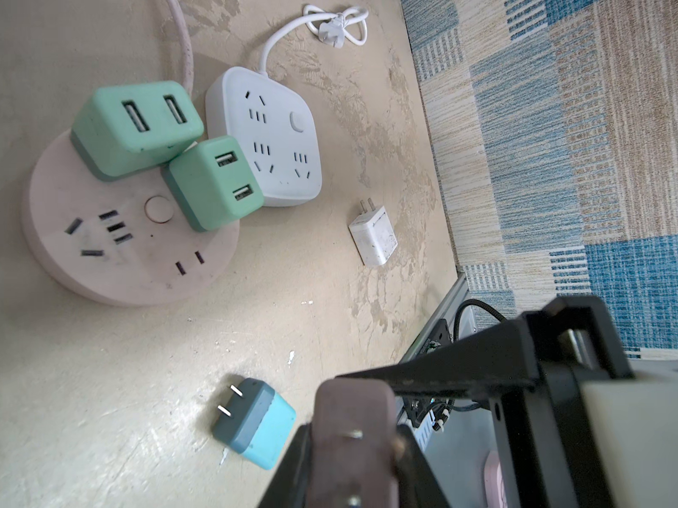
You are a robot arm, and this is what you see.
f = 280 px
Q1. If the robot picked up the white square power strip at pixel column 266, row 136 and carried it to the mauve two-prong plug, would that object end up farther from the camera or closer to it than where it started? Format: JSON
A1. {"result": "closer"}

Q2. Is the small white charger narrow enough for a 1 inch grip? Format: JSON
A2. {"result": false}

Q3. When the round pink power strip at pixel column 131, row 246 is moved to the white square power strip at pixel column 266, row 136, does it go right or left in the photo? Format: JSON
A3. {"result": "right"}

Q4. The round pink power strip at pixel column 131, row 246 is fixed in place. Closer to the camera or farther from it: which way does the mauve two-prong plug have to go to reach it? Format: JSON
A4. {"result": "farther"}

